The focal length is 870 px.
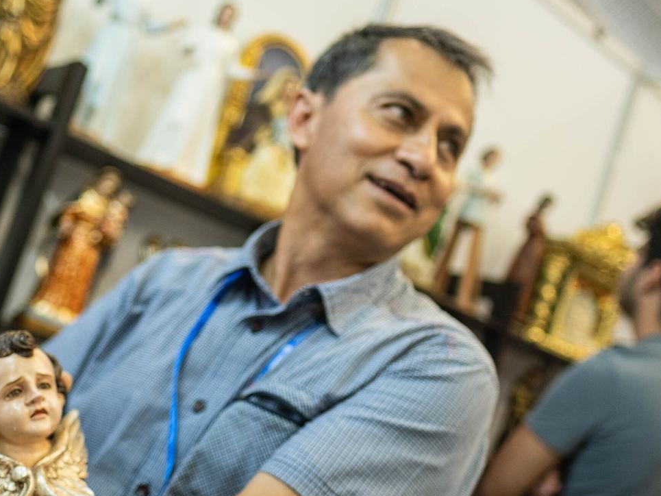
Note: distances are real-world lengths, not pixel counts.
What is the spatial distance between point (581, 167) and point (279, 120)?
189 cm

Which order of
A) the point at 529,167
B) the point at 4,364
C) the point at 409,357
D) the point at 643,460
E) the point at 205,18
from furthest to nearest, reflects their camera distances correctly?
1. the point at 529,167
2. the point at 205,18
3. the point at 643,460
4. the point at 409,357
5. the point at 4,364

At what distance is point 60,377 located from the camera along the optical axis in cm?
86

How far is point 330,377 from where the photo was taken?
3.81 ft

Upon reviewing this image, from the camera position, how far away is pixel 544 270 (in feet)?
11.7

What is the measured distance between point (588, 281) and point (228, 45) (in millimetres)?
1974

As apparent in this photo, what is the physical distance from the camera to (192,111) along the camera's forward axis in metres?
2.44

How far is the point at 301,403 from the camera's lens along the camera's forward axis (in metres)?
1.14

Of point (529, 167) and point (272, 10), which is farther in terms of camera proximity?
point (529, 167)

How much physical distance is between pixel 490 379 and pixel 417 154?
349mm

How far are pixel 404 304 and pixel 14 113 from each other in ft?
3.97

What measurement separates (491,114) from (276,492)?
9.27 feet

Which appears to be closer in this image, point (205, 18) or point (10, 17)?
point (10, 17)

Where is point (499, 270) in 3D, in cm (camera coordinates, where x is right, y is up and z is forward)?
(71, -10, 371)

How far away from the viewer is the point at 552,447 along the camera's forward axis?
7.21 feet

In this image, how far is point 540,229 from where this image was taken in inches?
138

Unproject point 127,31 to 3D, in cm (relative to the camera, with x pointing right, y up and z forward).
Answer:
(-54, 57, 232)

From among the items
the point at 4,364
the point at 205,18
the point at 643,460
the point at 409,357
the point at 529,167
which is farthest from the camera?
the point at 529,167

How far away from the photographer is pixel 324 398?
114cm

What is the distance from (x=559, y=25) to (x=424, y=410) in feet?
10.1

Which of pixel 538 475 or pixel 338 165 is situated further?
pixel 538 475

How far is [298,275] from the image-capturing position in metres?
1.38

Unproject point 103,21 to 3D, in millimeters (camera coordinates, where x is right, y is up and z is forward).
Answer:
(-647, 641, 2480)
